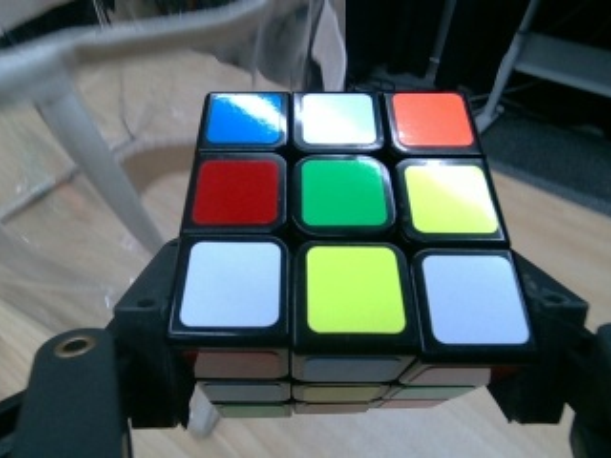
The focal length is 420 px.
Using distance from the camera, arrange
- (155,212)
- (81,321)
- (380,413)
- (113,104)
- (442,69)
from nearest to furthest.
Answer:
(380,413)
(81,321)
(155,212)
(113,104)
(442,69)

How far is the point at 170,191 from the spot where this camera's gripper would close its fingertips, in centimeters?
29.1

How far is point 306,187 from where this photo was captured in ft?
0.256

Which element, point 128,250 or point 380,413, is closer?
point 380,413

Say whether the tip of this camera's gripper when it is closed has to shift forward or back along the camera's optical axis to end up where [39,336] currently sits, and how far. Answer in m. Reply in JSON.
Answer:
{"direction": "forward", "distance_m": 0.147}

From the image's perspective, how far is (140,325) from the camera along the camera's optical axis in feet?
0.214

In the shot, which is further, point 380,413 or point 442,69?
point 442,69

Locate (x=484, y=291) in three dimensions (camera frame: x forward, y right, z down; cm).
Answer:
(6.9, 2.9, 1.0)

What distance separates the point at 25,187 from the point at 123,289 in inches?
6.28

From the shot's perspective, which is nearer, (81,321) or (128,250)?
(81,321)

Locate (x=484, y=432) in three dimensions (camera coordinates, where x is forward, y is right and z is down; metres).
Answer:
(0.241, 0.103, 0.117)

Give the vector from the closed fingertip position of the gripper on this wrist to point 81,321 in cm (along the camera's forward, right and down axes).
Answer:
(15.7, -15.4, 5.5)

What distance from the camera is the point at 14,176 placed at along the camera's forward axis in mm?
372

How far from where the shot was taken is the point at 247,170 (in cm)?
7.9

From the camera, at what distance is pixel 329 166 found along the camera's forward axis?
0.081 metres

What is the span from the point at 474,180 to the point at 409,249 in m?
0.020

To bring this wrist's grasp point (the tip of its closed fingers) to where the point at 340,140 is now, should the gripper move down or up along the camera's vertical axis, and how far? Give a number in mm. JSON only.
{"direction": "up", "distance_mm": 24}

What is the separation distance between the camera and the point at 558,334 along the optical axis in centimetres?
6.9

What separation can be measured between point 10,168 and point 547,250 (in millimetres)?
486

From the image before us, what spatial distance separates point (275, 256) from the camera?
2.77 inches

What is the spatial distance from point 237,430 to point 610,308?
0.283 m

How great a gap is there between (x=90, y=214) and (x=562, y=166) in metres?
1.726

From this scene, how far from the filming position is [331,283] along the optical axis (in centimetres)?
6.8

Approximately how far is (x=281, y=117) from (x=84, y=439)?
0.065 metres

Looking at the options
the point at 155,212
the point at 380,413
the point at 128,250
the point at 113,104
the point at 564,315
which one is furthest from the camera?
the point at 113,104

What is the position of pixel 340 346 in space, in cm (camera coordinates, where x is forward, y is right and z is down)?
(6.3, 0.5, 1.8)

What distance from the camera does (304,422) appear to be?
236mm
